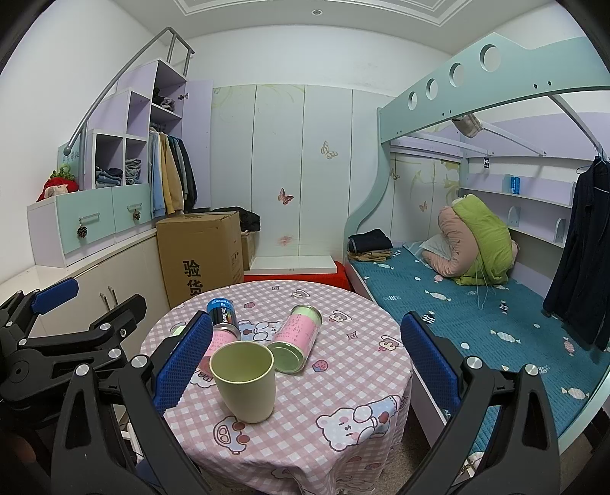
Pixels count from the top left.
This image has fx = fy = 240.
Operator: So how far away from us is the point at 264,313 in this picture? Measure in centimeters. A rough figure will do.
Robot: The camera is 54 cm from the point at 264,313.
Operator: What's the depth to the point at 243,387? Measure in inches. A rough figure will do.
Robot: Looks like 8 in.
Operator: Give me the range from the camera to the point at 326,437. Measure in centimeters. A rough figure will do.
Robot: 23 cm or so.
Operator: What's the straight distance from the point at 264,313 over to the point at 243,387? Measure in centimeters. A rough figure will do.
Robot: About 33 cm.
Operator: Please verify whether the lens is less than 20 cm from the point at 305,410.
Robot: No.
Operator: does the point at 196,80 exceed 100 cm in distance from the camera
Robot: Yes.
